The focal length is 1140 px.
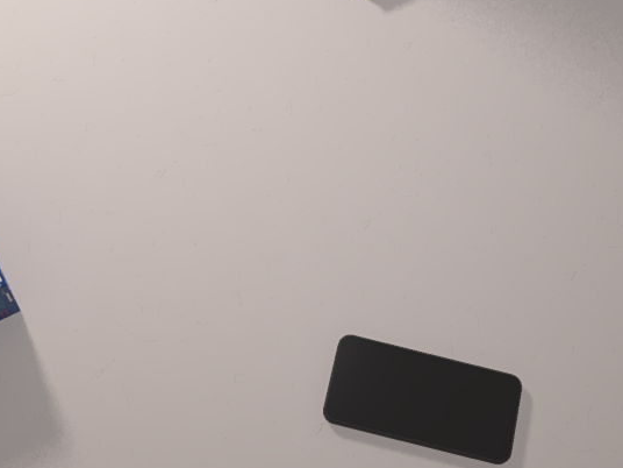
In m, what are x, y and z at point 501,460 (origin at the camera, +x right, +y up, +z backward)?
(0.150, -0.178, -0.905)

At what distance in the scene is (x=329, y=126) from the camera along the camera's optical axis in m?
1.003

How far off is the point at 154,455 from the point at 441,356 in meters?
0.242

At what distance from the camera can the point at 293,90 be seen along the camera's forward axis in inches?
39.84

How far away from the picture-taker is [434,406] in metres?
0.915

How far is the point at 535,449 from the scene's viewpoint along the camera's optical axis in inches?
36.15

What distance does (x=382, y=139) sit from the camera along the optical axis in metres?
1.003

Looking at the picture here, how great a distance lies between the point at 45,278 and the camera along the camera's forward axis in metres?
0.933

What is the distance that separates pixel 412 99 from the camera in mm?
1019

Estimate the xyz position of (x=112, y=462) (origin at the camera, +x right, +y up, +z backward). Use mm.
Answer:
(-154, -177, -886)

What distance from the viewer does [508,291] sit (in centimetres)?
96.3

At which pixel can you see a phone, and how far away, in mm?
(423,399), 916 mm
